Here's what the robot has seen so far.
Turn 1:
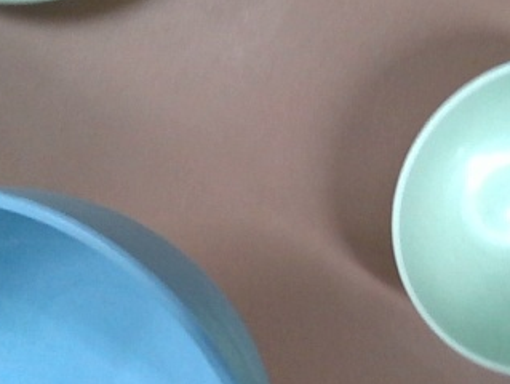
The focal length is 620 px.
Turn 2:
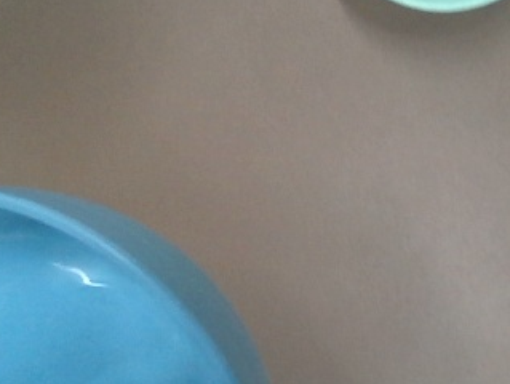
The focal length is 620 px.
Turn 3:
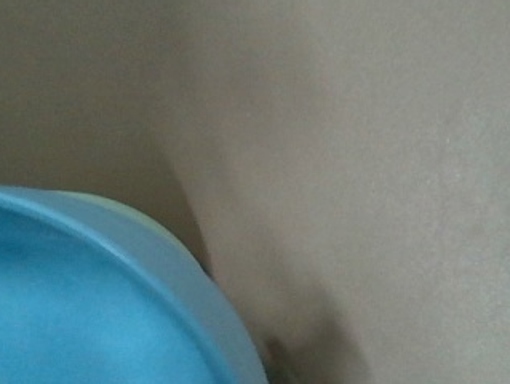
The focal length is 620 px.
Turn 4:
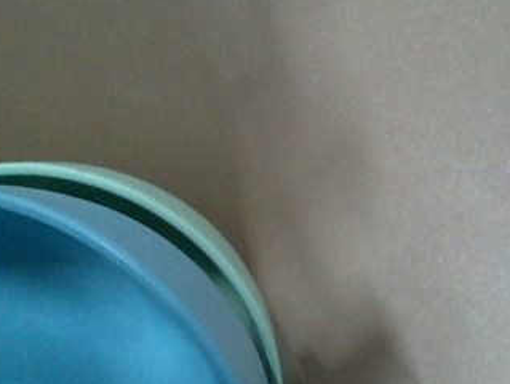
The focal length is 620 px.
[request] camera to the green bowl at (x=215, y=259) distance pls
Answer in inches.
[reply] around 6.6 inches
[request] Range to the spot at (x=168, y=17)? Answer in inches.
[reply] around 8.1 inches
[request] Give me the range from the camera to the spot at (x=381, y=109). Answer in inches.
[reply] around 8.0 inches
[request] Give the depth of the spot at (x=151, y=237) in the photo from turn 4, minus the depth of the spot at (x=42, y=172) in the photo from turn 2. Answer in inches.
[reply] -10.2 inches
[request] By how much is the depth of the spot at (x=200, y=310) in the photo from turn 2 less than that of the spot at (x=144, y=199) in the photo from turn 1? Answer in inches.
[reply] 7.2 inches
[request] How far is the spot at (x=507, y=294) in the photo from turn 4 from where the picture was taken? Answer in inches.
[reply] around 8.4 inches
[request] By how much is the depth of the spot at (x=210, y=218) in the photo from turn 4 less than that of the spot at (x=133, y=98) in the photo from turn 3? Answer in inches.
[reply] 1.8 inches
